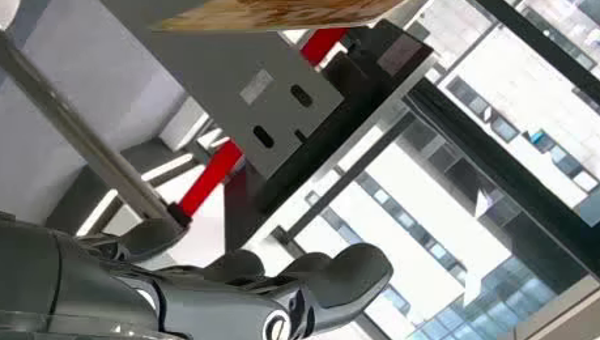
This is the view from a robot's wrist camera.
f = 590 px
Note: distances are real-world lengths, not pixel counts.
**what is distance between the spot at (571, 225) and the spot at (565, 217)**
Roughly 4.8 cm.

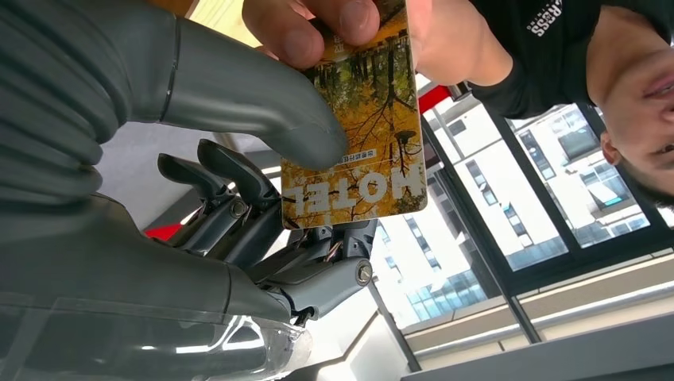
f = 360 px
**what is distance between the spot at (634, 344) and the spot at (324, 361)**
Roughly 237.9 cm.

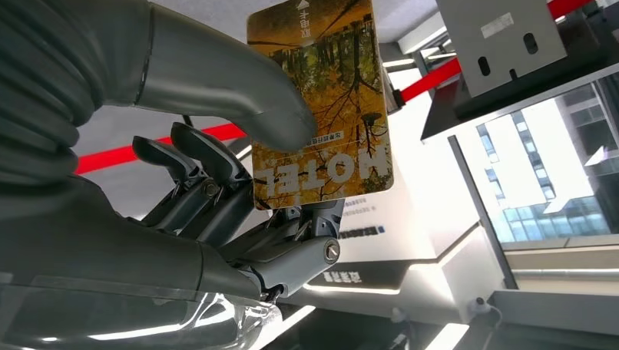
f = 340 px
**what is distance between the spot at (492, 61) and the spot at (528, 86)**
Roughly 10.1 cm.

